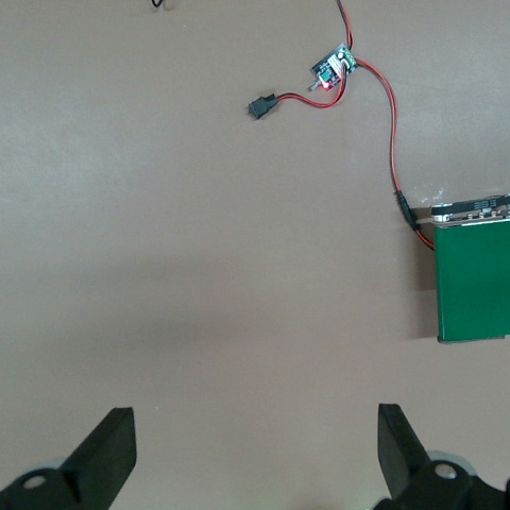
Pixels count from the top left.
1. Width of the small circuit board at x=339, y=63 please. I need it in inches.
Roughly 1.3 in.
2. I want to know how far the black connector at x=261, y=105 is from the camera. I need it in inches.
Roughly 20.7 in.
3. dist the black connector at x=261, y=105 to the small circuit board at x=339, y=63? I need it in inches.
Roughly 4.4 in.
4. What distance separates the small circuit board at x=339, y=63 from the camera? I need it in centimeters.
Roughly 51.6 cm.
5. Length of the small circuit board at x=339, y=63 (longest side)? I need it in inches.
Roughly 2.5 in.
